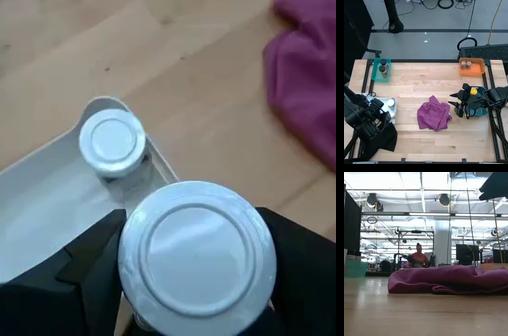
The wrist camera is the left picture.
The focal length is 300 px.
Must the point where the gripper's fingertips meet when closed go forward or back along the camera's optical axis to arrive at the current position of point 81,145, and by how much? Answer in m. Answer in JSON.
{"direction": "forward", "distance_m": 0.091}

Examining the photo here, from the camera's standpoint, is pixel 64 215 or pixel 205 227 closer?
pixel 205 227

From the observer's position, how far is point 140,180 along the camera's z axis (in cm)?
27.8

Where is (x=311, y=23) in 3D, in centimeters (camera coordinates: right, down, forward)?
(15.2, -15.4, 32.7)

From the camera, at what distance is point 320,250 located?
7.2cm

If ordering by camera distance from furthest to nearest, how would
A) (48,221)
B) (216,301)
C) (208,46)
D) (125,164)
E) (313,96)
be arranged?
(208,46)
(313,96)
(48,221)
(125,164)
(216,301)

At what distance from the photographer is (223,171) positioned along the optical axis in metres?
0.32

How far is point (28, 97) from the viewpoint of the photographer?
32.0cm

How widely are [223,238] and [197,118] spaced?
25.5cm

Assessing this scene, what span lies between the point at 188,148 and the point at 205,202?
0.23 metres

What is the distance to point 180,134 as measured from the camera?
324 mm

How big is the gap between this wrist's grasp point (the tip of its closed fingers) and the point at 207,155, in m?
0.22

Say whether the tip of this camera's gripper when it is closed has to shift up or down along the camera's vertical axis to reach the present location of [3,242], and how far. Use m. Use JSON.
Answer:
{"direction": "down", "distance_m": 0.052}

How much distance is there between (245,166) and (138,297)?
260 mm

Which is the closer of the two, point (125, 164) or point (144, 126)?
point (125, 164)

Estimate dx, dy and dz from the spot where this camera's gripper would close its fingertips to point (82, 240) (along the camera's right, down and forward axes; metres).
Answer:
(-0.028, -0.002, -0.033)

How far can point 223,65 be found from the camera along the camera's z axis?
0.34 m

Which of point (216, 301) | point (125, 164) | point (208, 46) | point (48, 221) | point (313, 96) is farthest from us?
point (208, 46)

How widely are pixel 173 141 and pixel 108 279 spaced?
0.25 m

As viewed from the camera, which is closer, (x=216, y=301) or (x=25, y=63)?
(x=216, y=301)

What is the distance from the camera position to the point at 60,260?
6.6cm

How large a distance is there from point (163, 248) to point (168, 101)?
264mm

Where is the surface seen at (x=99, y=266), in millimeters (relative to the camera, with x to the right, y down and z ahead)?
(-16, 23, 68)

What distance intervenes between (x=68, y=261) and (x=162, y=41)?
0.32m

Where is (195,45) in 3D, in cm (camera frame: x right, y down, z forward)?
(3.1, -14.0, 34.7)

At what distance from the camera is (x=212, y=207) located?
3.51 inches

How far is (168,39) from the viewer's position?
1.133 feet
